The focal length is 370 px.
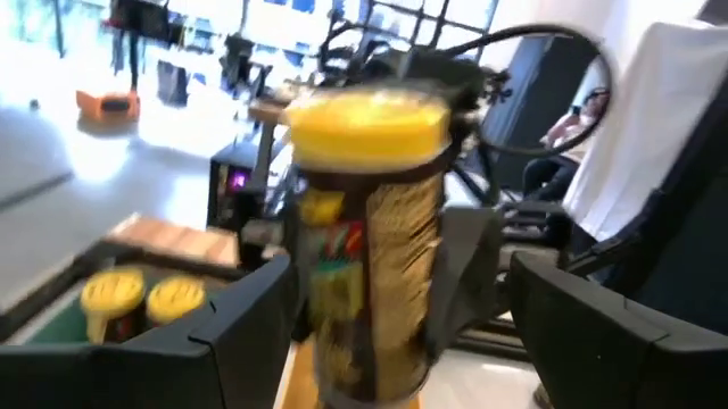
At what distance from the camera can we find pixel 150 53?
3569 millimetres

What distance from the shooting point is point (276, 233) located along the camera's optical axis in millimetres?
222

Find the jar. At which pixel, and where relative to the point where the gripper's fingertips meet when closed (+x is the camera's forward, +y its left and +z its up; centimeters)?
(370, 240), offset (0.5, 0.9, 0.9)

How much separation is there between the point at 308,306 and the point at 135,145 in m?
3.54

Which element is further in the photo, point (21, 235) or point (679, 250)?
point (21, 235)

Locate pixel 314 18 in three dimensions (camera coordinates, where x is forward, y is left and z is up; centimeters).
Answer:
(345.1, 49.9, 178.6)

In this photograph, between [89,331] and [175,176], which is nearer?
[89,331]

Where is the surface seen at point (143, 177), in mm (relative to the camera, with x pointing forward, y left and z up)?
(2609, 1596, 216)

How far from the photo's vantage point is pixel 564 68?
3.41 m

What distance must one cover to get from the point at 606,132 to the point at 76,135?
13.313 ft

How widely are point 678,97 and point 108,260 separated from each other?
3.00m

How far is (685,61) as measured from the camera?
2.26 m

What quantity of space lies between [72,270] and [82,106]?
3672mm

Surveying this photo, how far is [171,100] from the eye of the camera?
3767mm

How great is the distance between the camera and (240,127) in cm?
376.4

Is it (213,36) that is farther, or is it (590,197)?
(213,36)

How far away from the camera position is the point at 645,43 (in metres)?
2.34

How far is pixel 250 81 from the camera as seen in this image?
135.72 inches
